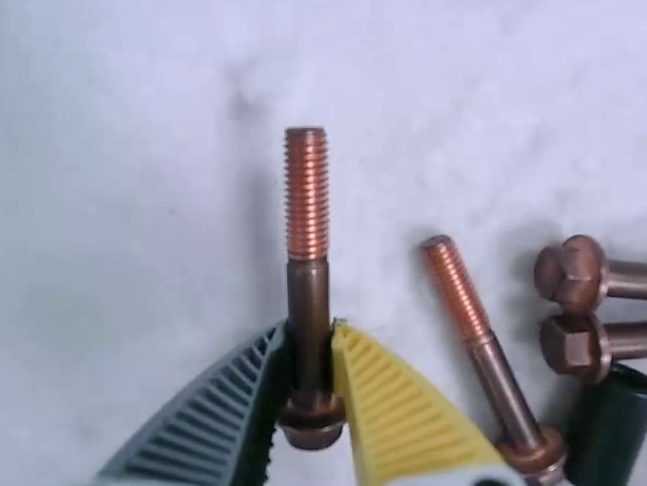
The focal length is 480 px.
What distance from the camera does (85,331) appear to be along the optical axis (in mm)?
154

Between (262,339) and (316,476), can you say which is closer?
(262,339)

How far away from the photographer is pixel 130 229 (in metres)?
0.14

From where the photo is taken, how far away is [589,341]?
0.13 m

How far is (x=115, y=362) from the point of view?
15.6 centimetres

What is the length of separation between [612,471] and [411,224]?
90mm

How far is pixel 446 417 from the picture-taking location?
0.302 ft

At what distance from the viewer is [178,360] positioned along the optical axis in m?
0.15

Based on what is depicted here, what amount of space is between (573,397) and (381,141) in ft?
0.33

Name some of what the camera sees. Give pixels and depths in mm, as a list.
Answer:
- copper bolt (305,230): 112 mm

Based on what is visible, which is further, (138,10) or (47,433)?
(47,433)

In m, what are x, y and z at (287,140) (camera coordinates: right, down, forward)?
(-0.008, -0.023, 0.110)

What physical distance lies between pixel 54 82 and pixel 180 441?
105 millimetres

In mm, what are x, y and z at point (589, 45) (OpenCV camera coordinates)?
(69, -51, 124)

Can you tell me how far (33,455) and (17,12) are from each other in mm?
142

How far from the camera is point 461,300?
0.14 m

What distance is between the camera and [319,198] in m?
0.11
